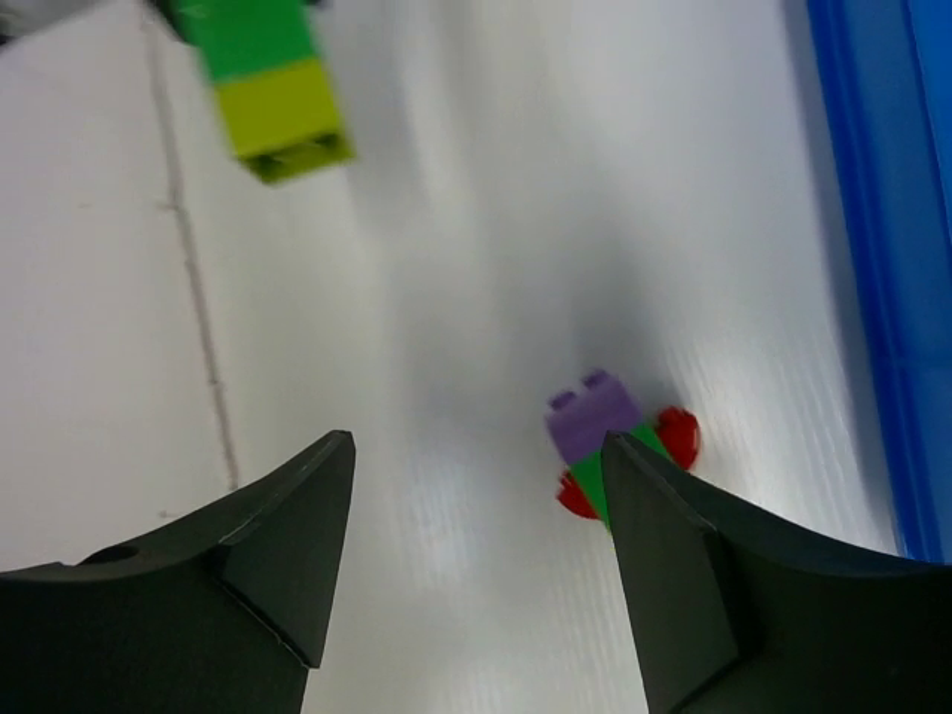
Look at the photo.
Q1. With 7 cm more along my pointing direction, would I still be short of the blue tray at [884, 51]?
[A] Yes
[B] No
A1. [A]

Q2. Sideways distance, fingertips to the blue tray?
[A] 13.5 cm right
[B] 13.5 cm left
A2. [A]

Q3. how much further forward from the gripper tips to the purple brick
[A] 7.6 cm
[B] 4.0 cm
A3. [B]

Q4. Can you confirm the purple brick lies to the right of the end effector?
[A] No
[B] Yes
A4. [B]

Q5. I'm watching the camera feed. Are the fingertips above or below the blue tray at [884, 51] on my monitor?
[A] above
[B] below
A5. [B]

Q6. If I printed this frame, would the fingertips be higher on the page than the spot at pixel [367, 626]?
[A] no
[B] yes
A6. [B]

